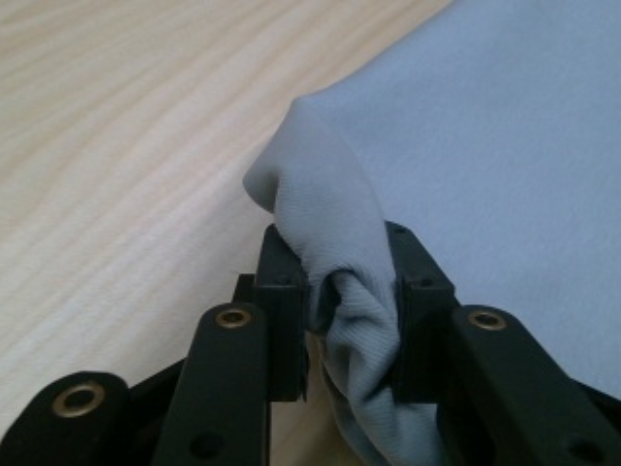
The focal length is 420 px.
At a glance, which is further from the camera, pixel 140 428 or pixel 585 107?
pixel 585 107

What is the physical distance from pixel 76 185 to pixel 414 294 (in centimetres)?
11.5

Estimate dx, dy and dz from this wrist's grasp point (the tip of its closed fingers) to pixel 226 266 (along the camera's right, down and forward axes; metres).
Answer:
(-0.033, 0.003, 0.016)

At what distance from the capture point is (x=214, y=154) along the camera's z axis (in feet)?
0.485

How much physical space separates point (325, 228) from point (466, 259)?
0.224 feet

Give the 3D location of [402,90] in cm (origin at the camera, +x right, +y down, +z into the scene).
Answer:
(3.6, -5.6, 16.6)

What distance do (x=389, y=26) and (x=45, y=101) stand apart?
0.484 ft

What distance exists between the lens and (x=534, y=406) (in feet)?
0.179

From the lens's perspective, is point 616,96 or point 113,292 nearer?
point 113,292

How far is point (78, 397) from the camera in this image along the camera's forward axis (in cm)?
6.1

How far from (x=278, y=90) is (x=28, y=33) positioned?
0.101 m

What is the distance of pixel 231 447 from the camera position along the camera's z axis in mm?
48

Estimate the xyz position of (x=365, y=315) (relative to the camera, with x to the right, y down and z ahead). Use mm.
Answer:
(10, 16, 80)

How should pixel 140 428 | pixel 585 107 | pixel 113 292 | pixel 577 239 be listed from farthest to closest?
pixel 585 107
pixel 577 239
pixel 113 292
pixel 140 428

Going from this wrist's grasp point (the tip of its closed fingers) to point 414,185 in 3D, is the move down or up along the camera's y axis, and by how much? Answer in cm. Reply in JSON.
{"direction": "up", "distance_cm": 2.5}

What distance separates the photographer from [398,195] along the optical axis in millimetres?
149

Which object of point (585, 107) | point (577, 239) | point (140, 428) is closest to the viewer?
point (140, 428)

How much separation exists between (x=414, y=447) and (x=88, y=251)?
105mm

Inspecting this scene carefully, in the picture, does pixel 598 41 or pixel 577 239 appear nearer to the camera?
pixel 577 239

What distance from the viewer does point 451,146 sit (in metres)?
0.165

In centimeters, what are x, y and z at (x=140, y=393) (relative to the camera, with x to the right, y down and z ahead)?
(-2.7, 2.6, 6.7)

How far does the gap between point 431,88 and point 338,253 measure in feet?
0.373

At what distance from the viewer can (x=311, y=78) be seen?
171 mm

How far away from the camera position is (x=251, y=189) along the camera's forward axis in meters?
0.114

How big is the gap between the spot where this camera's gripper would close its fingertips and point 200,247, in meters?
0.045

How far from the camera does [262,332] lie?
0.229 feet

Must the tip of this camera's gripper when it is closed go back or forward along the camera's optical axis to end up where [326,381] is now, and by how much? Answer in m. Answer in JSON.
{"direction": "back", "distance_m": 0.020}
